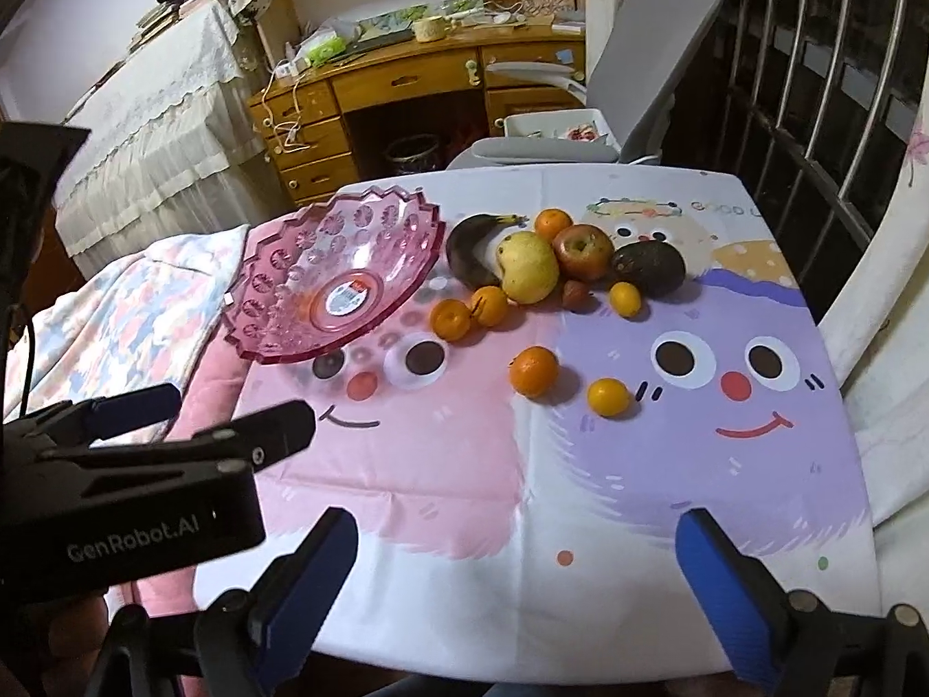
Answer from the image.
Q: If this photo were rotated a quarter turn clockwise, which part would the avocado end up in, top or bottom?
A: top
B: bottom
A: B: bottom
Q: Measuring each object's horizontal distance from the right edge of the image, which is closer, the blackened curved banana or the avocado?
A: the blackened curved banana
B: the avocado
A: B: the avocado
